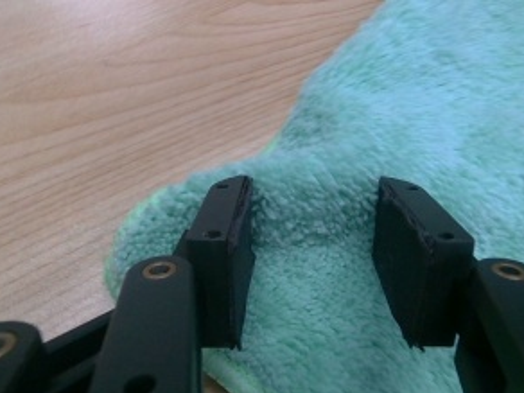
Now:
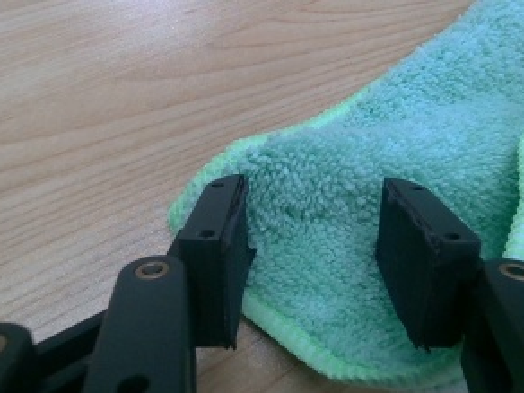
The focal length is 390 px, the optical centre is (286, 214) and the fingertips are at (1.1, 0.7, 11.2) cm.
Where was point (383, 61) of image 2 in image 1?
[287, 74]
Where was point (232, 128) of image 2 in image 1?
[125, 151]
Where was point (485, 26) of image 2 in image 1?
[392, 19]
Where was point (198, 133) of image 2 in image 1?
[87, 159]
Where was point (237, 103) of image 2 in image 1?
[131, 124]
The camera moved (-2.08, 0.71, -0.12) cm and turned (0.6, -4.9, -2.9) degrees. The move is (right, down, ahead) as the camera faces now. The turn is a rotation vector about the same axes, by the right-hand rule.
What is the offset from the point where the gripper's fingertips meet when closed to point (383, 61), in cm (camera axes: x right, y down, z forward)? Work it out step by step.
In image 1: (287, 74)
Lens distortion: small
Corrected for the turn = (287, 74) rotated by (-0.6, 4.9, 2.9) degrees = (327, 79)
Parallax in x = 327 - 383 = -56 px
Pixels from centre = 327 - 286 = 41 px
Depth = (focal length · move right - pixels from centre · move ahead) / parallax = (390 · (-2.08) - 41 · (-0.12)) / (-56) = (-811.2 - (-4.92)) / (-56) = -806.28 / (-56) = 14.4 cm
Right of the camera = (x - centre x) · depth / focal length = (383 - 286) · 14.4 / 390 = 3.6 cm
Down from the camera = (y - centre y) · depth / focal length = (61 - 214) · 14.4 / 390 = -5.6 cm
From the fingertips = (right, down, depth) - fingertips = (3.6, -5.6, 14.4) - (1.1, 0.7, 11.2) = (2.5, -6.3, 3.2) cm
Is that point where the fingertips would close? no
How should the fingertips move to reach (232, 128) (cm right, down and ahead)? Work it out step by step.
In image 1: (125, 151)
Lens distortion: small
Corrected for the turn = (125, 151) rotated by (-0.6, 4.9, 2.9) degrees = (166, 150)
Parallax in x = 166 - 232 = -66 px
Pixels from centre = 166 - 286 = -120 px
Depth = (focal length · move right - pixels from centre · move ahead) / parallax = (390 · (-2.08) - (-120) · (-0.12)) / (-66) = (-811.2 - 14.4) / (-66) = -825.6 / (-66) = 12.5 cm
Right of the camera = (x - centre x) · depth / focal length = (232 - 286) · 12.5 / 390 = -1.7 cm
Down from the camera = (y - centre y) · depth / focal length = (128 - 214) · 12.5 / 390 = -2.8 cm
From the fingertips = (right, down, depth) - fingertips = (-1.7, -2.8, 12.5) - (1.1, 0.7, 11.2) = (-2.8, -3.5, 1.3) cm
Is that point where the fingertips would close? no
